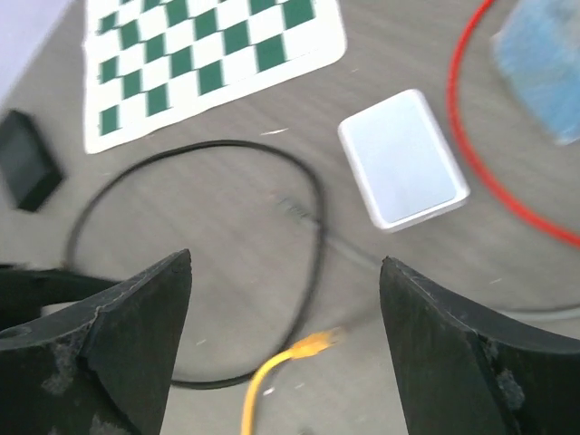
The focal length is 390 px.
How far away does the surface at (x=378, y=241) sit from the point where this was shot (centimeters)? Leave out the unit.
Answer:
32.6
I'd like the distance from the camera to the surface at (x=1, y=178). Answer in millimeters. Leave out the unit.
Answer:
498
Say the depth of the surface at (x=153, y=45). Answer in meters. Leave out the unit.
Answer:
0.480
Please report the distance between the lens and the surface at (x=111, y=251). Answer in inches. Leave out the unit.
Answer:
17.2
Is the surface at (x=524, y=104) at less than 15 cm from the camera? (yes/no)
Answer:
no
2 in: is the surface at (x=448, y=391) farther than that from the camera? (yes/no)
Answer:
yes
